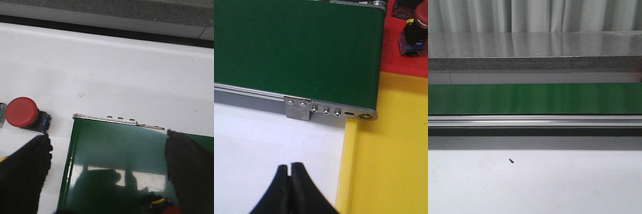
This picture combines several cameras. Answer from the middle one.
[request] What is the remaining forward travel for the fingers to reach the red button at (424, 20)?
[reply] 23.4cm.
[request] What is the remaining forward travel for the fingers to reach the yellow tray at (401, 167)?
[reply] 17.9cm.
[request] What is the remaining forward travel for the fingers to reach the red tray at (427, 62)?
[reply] 27.6cm.
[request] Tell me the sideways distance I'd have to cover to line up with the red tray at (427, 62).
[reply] 20.5cm to the right.
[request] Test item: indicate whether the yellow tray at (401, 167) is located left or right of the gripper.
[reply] Right.
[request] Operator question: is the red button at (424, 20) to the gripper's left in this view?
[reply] No.
